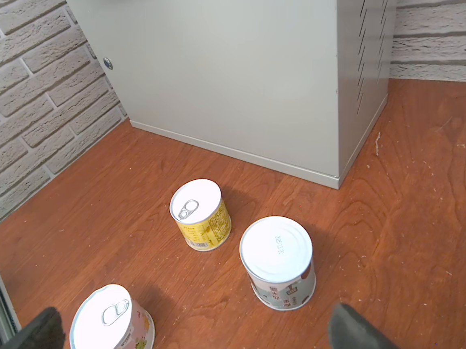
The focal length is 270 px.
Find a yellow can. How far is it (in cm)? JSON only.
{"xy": [199, 210], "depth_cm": 36.8}
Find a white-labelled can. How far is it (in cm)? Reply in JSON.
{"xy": [277, 247], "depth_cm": 29.3}
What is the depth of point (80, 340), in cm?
29.5
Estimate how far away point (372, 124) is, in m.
0.441
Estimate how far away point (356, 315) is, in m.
0.083
